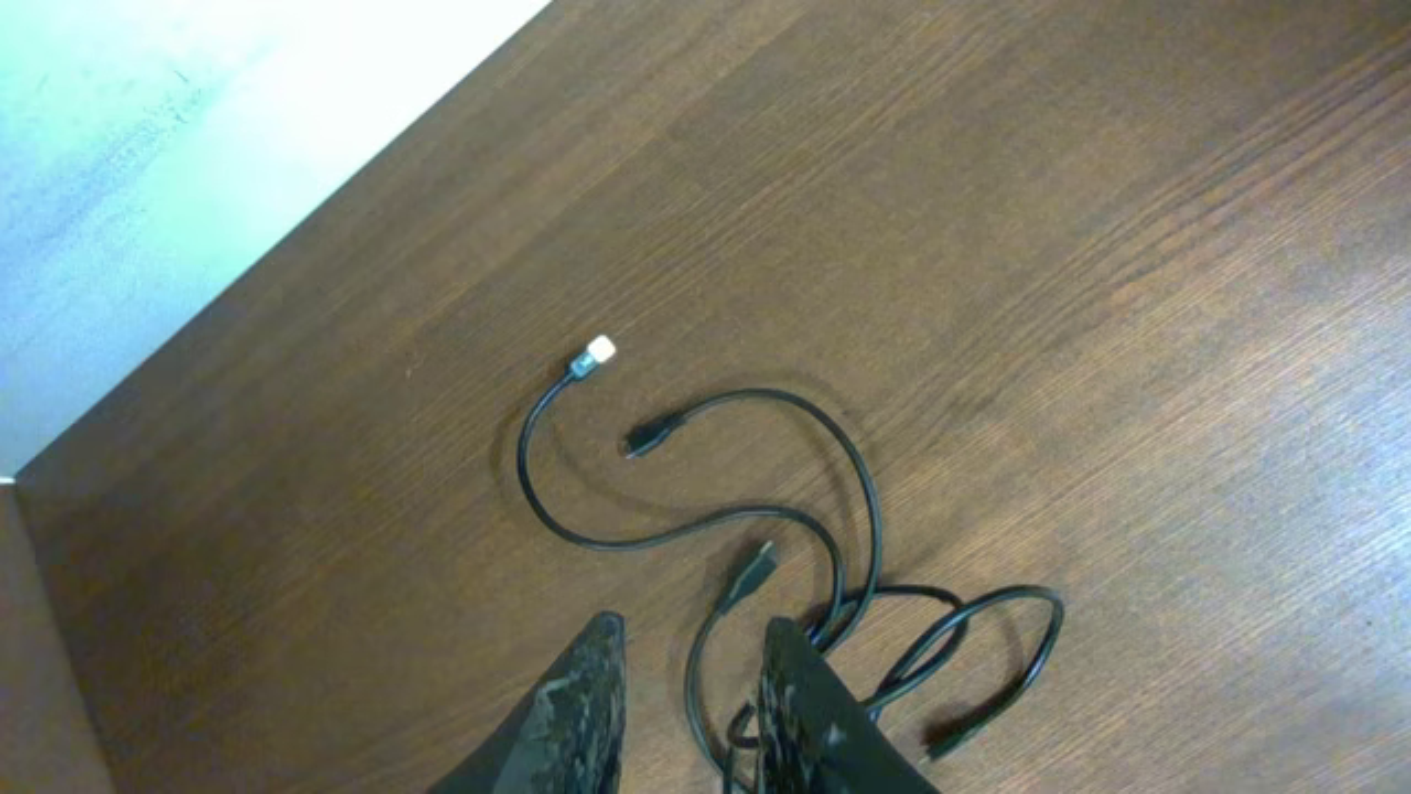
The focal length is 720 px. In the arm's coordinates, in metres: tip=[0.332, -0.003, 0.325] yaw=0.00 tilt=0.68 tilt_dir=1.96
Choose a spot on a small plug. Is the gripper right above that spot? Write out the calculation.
Small plug: pixel (752, 574)
Going straight down, the gripper lands at: (875, 553)
Gap right in the picture ≈ -0.070 m
Gap up in the picture ≈ -0.014 m
Picture right, in the arm's axes = (cos(yaw), sin(yaw)) = (cos(0.00), sin(0.00)) = (1.000, 0.000)
Picture up, in the arm's axes = (-sin(yaw), cos(yaw)) = (0.000, 1.000)
Move = gap right × picture right + gap up × picture up = -0.070 × (1.000, 0.000) + (-0.014) × (0.000, 1.000) = (-0.070, -0.014) m
New position = tip + move = (0.332, -0.003) + (-0.070, -0.014) = (0.262, -0.017) m
Distance to move = √((-0.070)² + (-0.014)²) = 0.071 m
Lined up (within 0.02 m)? 0.071 ≥ 0.02, so no
